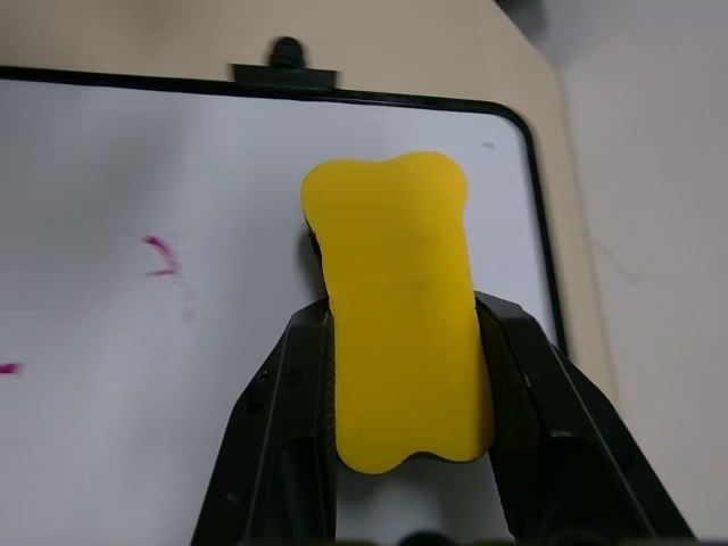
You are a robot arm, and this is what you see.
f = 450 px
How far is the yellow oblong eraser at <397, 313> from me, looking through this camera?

Approx. 8.9 centimeters

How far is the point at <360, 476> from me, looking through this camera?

Approx. 9.2 centimeters

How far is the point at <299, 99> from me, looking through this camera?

Approx. 12.6 centimeters

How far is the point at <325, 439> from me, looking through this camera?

Approx. 6.3 centimeters

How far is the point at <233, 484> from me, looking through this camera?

Approx. 5.7 centimeters

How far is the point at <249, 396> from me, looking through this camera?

Approx. 6.9 centimeters

